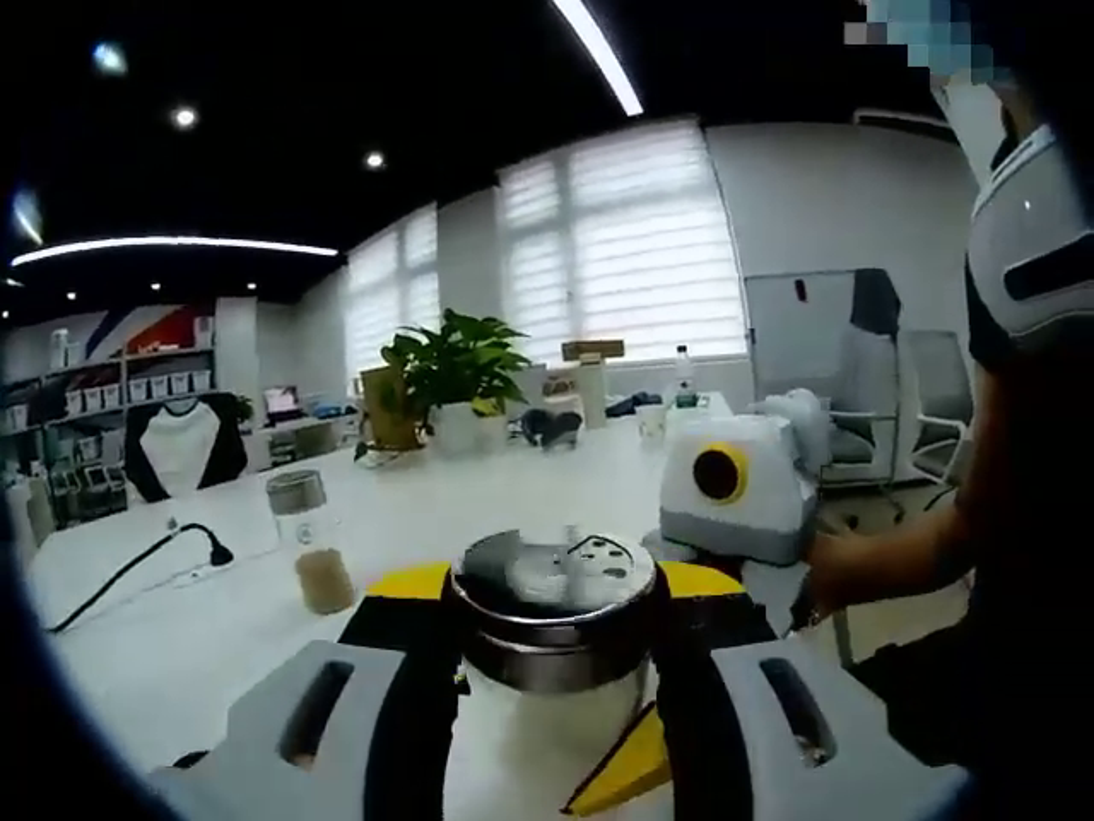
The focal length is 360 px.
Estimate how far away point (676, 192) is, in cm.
200.8
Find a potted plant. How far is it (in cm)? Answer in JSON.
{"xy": [462, 363], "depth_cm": 81.5}
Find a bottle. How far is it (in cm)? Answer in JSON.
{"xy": [686, 368], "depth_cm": 101.4}
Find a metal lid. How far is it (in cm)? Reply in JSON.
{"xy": [294, 491], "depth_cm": 22.3}
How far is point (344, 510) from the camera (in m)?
0.491
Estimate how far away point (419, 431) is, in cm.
103.3
